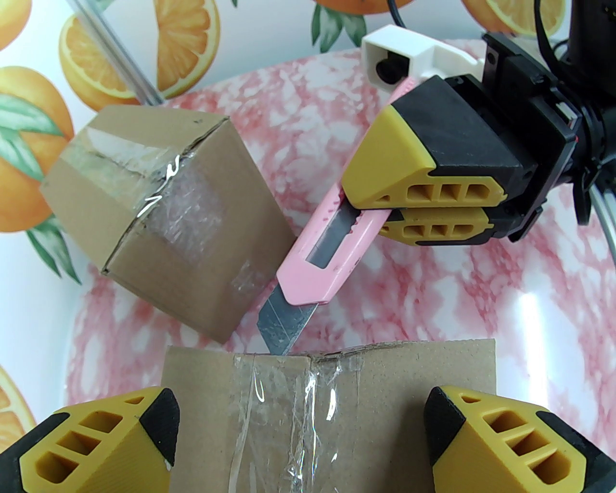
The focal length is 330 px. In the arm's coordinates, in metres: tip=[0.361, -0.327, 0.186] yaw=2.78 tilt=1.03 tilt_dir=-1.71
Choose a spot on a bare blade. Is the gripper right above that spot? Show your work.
Bare blade: at (281, 327)
Where the gripper would land: (303, 400)
Gap right in the picture ≈ -0.006 m
Gap up in the picture ≈ 0.028 m
Picture right, in the arm's axes = (cos(yaw), sin(yaw)) = (cos(2.78), sin(2.78)) = (-0.935, 0.354)
Picture up, in the arm's axes = (-sin(yaw), cos(yaw)) = (-0.354, -0.935)
Move = gap right * picture right + gap up * picture up = -0.006 * (-0.935, 0.354) + 0.028 * (-0.354, -0.935) = (-0.004, -0.028) m
Target = tip + move = (0.361, -0.327) + (-0.004, -0.028) = (0.357, -0.355) m
Distance to move = sqrt((-0.004)^2 + (-0.028)^2) = 0.028 m
Lined up (within 0.02 m)? 0.028 >= 0.02, so no
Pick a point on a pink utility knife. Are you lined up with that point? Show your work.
Pink utility knife: at (327, 240)
Where the gripper would land: (303, 400)
Gap right in the picture ≈ 0.014 m
Gap up in the picture ≈ 0.059 m
Picture right, in the arm's axes = (cos(yaw), sin(yaw)) = (cos(2.78), sin(2.78)) = (-0.935, 0.354)
Picture up, in the arm's axes = (-sin(yaw), cos(yaw)) = (-0.354, -0.935)
Move = gap right * picture right + gap up * picture up = 0.014 * (-0.935, 0.354) + 0.059 * (-0.354, -0.935) = (-0.034, -0.050) m
Target = tip + move = (0.361, -0.327) + (-0.034, -0.050) = (0.327, -0.377) m
Distance to move = sqrt((-0.034)^2 + (-0.050)^2) = 0.060 m
Lined up (within 0.02 m)? 0.060 >= 0.02, so no
